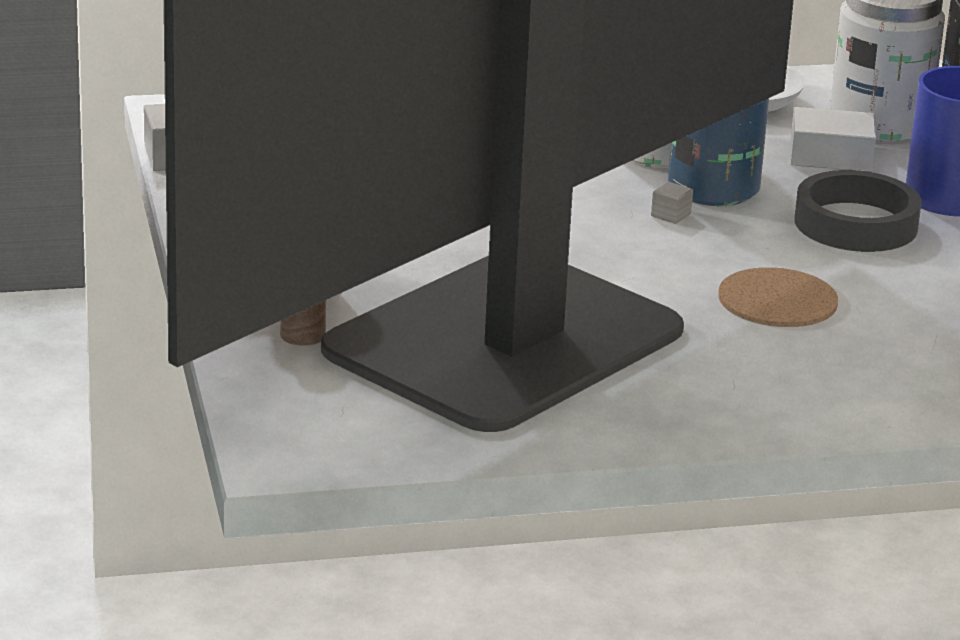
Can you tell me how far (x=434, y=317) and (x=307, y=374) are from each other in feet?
0.361

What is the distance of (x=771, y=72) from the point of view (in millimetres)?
2029

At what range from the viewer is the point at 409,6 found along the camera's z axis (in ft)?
5.526

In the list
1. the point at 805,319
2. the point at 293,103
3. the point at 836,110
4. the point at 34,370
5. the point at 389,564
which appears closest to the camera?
the point at 293,103

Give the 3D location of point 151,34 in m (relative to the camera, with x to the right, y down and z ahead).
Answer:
(-0.313, -0.272, 2.598)

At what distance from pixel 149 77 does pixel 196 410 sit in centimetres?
85.5

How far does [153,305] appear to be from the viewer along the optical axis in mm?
2734

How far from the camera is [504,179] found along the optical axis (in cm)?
180.0

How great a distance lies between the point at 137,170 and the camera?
2163 millimetres

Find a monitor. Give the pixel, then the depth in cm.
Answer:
[428, 160], 175.2 cm

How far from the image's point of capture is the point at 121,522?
284.4 centimetres

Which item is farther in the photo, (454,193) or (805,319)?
(805,319)

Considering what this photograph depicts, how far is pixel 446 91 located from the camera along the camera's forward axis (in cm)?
174.1

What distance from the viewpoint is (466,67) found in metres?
1.748

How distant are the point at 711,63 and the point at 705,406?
0.920ft

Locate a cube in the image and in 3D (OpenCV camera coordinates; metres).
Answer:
(672, 202), at (0.145, -0.089, 2.062)

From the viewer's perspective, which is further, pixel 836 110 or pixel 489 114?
pixel 836 110

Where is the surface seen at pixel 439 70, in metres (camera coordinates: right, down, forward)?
(-0.026, -0.158, 1.728)

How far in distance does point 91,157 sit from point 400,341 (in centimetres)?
86.1
